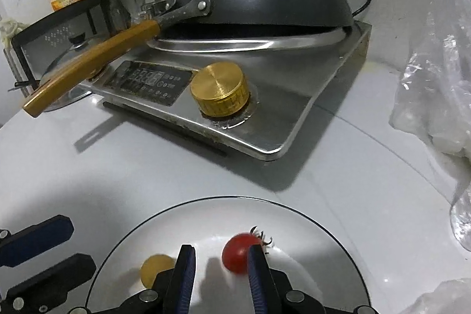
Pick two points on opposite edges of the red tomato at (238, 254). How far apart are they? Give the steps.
Actual span ~ 3.4 cm
Edge pixels: (226, 269), (259, 231)
Apparent span = sqrt((259 - 226)**2 + (269 - 231)**2) = 50 px
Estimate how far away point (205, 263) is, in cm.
16.1
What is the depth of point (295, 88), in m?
0.162
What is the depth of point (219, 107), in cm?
15.0
